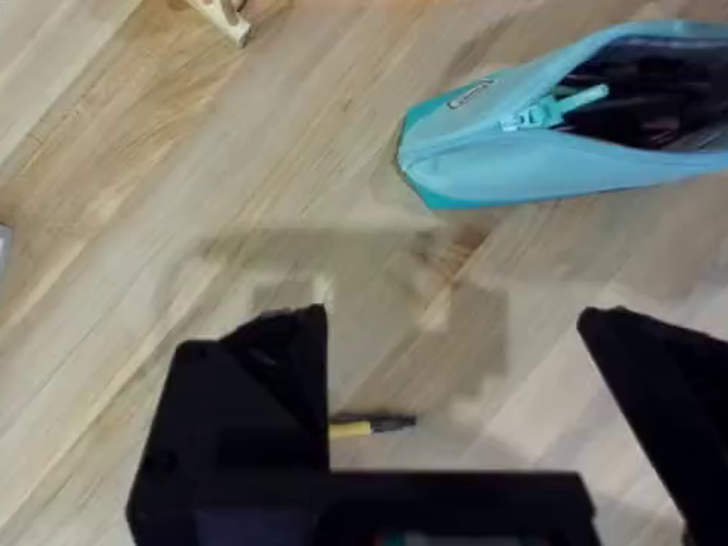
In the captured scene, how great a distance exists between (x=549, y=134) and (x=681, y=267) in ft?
0.598

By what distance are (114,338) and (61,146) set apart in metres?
0.153

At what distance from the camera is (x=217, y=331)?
16.28 inches

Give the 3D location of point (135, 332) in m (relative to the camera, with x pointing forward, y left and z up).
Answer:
(0.410, 0.174, -0.046)

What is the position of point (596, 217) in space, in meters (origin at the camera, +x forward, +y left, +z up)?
(0.429, -0.175, 0.042)

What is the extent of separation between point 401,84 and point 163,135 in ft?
0.610

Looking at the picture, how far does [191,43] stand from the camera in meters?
0.417

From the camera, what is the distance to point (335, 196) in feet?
1.378

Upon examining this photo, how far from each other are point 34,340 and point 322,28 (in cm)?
32.4

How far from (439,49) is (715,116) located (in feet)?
0.630

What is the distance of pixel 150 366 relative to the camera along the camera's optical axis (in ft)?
1.346

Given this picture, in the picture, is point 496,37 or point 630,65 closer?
point 630,65

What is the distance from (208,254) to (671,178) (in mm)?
317

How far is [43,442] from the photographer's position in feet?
1.327

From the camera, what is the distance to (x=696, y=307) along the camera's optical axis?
1.415ft

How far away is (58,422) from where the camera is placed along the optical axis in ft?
1.331

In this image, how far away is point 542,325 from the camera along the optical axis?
0.425m

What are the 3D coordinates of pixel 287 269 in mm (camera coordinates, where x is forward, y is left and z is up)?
(417, 58, 3)

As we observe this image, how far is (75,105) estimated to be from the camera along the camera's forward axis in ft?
1.352
